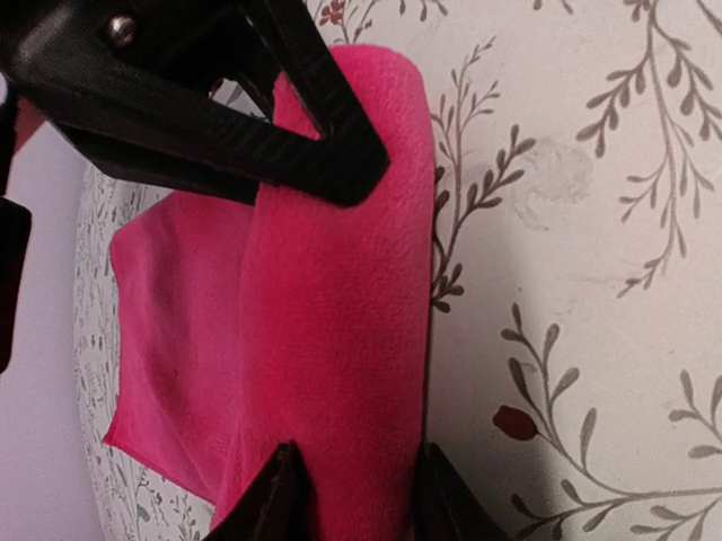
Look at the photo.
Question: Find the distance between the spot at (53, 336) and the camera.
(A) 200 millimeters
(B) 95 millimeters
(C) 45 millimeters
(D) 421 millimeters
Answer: (D) 421 millimeters

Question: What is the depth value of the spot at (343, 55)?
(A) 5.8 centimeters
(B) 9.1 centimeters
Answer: (B) 9.1 centimeters

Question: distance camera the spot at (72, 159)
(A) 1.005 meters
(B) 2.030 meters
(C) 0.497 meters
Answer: (C) 0.497 meters

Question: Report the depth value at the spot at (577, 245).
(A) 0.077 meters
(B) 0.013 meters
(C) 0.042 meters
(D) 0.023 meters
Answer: (A) 0.077 meters

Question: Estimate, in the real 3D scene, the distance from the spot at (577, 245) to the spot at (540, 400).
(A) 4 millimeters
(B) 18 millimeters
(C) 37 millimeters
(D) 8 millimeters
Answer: (C) 37 millimeters

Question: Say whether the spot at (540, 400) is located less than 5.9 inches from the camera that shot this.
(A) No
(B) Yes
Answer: (B) Yes

